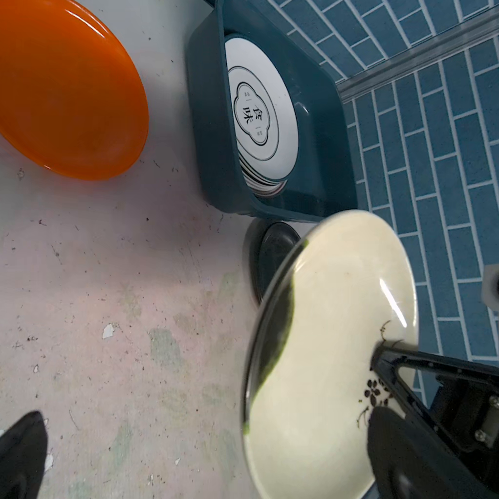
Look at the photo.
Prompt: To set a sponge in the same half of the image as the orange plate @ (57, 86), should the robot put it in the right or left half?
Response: Left.

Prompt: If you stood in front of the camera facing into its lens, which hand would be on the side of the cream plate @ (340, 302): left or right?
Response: Left.

